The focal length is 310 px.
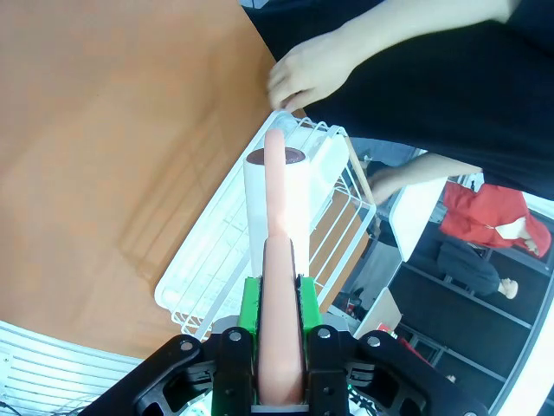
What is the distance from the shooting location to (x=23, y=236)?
31.0 centimetres

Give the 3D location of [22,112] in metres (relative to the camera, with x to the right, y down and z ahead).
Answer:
(-0.294, -0.116, 0.263)

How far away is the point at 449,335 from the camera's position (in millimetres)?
3826

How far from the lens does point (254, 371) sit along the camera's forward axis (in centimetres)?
9.7

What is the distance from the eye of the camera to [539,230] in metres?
1.739

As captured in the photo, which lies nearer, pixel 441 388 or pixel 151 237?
pixel 441 388

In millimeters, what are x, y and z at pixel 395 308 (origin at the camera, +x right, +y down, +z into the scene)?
(925, 741, 2251)

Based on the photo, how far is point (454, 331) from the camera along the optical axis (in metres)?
3.812

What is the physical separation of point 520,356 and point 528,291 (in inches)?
37.35

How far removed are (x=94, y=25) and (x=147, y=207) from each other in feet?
0.887

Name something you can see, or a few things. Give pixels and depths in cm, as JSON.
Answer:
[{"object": "lint roller", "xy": [277, 209], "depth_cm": 16.8}]

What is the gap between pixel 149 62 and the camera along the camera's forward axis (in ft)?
1.186

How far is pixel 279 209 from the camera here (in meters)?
0.168

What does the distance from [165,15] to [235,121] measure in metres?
0.212

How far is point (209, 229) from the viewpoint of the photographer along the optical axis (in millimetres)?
551

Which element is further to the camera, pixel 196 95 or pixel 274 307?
pixel 196 95

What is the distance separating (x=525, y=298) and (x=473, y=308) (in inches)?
33.04

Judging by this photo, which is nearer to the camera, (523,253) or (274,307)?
(274,307)
